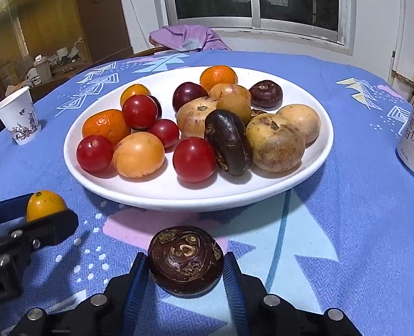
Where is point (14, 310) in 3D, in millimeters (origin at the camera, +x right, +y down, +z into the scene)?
(-142, 99, 89)

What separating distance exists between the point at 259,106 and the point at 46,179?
0.254 m

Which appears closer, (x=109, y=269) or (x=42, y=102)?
(x=109, y=269)

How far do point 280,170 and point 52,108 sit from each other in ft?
1.473

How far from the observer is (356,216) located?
143 millimetres

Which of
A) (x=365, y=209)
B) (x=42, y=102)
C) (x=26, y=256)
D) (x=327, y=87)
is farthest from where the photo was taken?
(x=42, y=102)

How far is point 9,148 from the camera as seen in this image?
271mm

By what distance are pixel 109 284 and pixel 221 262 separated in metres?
0.060

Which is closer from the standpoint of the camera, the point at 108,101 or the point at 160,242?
the point at 160,242

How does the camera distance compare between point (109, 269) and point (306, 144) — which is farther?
point (306, 144)

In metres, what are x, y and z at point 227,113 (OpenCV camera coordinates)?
(0.014, -0.037, 0.148)

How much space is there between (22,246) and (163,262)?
7.8cm

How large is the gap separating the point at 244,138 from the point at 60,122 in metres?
0.313

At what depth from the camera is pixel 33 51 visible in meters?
1.219

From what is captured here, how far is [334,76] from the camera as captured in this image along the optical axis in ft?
1.258

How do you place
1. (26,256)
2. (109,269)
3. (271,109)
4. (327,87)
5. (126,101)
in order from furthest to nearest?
(327,87) > (271,109) > (126,101) > (109,269) > (26,256)

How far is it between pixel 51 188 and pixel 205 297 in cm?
18.2

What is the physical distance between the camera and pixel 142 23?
1.178m

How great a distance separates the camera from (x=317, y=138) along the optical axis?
0.573 ft

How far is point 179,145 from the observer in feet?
0.498

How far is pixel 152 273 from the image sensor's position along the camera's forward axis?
0.107m

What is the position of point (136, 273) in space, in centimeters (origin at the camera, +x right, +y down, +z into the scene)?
(-3.2, 4.8, 9.0)

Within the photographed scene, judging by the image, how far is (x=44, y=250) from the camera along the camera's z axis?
13.1 cm
